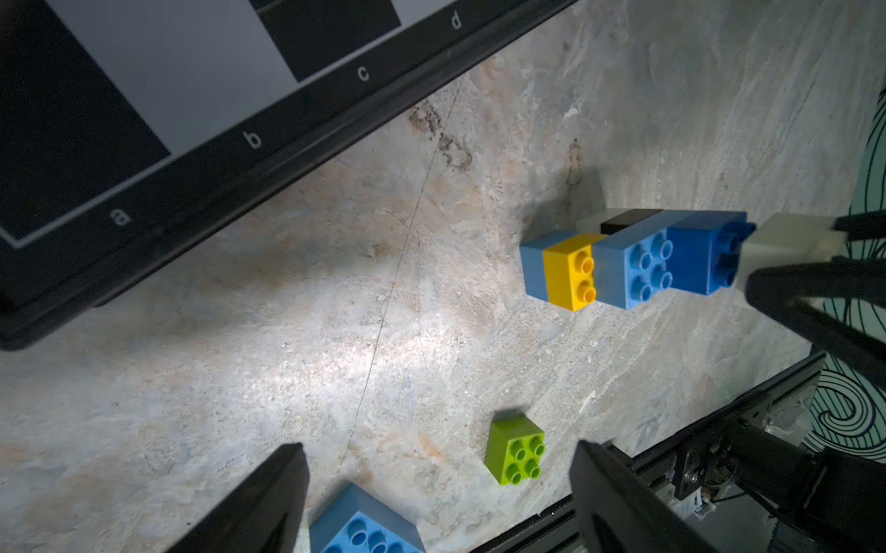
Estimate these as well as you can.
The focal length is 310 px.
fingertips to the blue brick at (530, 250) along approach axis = 4.3 in.
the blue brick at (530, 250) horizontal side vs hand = Right.
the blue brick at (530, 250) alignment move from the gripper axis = 2.2 in right / 0.8 in up.
